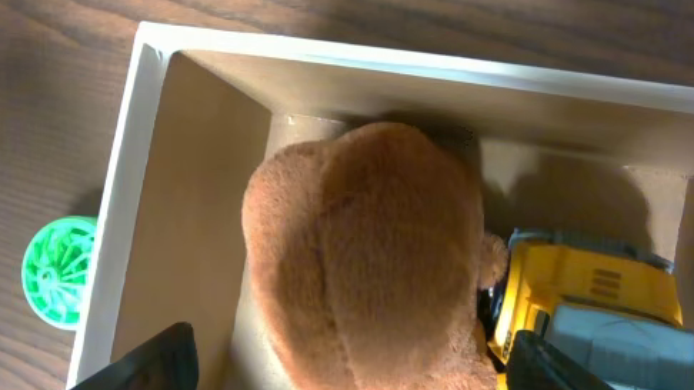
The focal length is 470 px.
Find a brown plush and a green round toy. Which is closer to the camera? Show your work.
Brown plush: pixel (374, 256), depth ≈ 12.4 cm
Green round toy: pixel (57, 255), depth ≈ 20.7 cm
Comparison: 12.4 < 20.7
Answer: brown plush
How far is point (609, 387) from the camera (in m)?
0.069
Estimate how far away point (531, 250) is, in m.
0.152
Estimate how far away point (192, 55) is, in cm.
12.7
